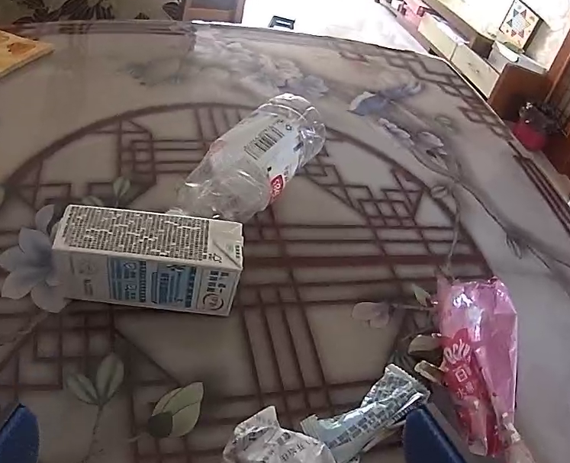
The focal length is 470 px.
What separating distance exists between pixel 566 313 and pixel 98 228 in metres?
0.42

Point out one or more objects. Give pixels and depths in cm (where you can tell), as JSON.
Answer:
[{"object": "clear plastic bottle", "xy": [256, 157]}, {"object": "pink wrapper", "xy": [481, 363], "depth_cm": 25.5}, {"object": "milk carton", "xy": [149, 258], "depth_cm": 24.9}, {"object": "patterned table", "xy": [375, 134], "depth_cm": 51.0}]

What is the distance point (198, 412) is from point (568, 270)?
0.42 meters

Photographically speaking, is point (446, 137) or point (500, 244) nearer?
point (500, 244)

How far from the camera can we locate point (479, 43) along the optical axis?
2605 millimetres

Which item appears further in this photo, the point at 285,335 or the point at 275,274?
the point at 275,274

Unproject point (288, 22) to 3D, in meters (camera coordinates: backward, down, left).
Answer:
(-2.417, -1.156, -0.045)

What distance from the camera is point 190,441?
0.23 m

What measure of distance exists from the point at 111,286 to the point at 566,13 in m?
3.05

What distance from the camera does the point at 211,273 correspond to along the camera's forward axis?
0.26m

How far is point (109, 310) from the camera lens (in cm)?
27.8

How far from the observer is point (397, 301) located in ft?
1.14

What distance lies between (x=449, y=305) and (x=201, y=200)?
177 millimetres

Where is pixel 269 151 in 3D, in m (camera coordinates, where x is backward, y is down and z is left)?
(-0.344, -0.059, 0.011)

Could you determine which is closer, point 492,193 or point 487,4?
point 492,193

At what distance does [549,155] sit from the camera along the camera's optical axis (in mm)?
2449

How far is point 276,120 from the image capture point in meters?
0.36

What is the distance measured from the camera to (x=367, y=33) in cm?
301.1
